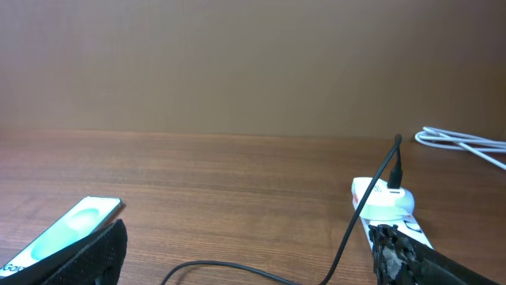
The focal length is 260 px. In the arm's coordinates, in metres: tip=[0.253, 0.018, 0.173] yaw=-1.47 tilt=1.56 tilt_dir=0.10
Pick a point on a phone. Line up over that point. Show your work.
Phone: pixel (96, 209)
Going straight down, the gripper lands: below the picture
Gap right in the picture ≈ -0.239 m
Gap up in the picture ≈ 0.234 m
Picture right, in the arm's axes = (cos(yaw), sin(yaw)) = (cos(-1.47), sin(-1.47)) = (0.101, -0.995)
Picture up, in the arm's axes = (-sin(yaw), cos(yaw)) = (0.995, 0.101)
Move = gap right · picture right + gap up · picture up = -0.239 · (0.101, -0.995) + 0.234 · (0.995, 0.101) = (0.209, 0.261) m
New position = tip + move = (0.253, 0.018) + (0.209, 0.261) = (0.462, 0.279) m
Distance to move = √(0.209² + 0.261²) = 0.334 m
Already lined up (within 0.02 m)? 0.334 ≥ 0.02, so no
